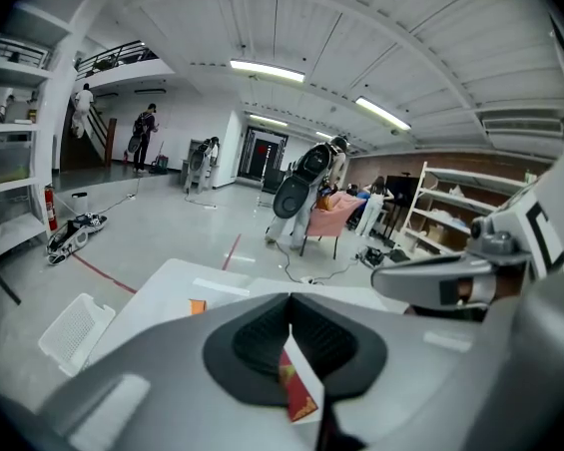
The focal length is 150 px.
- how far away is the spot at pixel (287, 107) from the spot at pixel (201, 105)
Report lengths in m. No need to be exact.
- 2.5 meters
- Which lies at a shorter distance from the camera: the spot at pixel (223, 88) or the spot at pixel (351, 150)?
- the spot at pixel (223, 88)
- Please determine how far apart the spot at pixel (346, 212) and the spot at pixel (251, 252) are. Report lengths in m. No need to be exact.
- 1.2 meters
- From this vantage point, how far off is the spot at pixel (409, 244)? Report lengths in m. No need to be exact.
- 2.5 meters
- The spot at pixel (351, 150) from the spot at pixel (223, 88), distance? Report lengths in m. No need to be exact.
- 5.0 meters
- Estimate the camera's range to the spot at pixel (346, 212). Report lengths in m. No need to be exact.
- 1.7 meters
